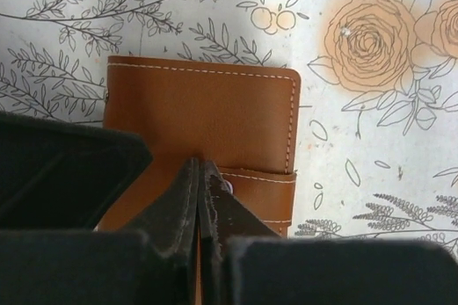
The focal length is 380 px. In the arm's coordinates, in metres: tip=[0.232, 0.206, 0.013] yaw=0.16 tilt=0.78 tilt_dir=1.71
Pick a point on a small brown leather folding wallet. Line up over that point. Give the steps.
Small brown leather folding wallet: at (212, 112)
Going straight down, the gripper lands at: (199, 161)
Gap right in the image: about 0.005 m
Gap up in the image: about 0.023 m
Image right, in the arm's axes = (cos(yaw), sin(yaw)) = (cos(0.16), sin(0.16)) = (0.987, 0.159)
Image up, in the arm's axes = (-sin(yaw), cos(yaw)) = (-0.159, 0.987)
Move = gap right * image right + gap up * image up = 0.005 * (0.987, 0.159) + 0.023 * (-0.159, 0.987) = (0.001, 0.023) m
Goal = tip + move = (0.232, 0.206) + (0.001, 0.023) = (0.233, 0.229) m
Distance to move = sqrt(0.001^2 + 0.023^2) = 0.023 m
Lined up before the move (within 0.02 m)? 0.023 >= 0.02, so no
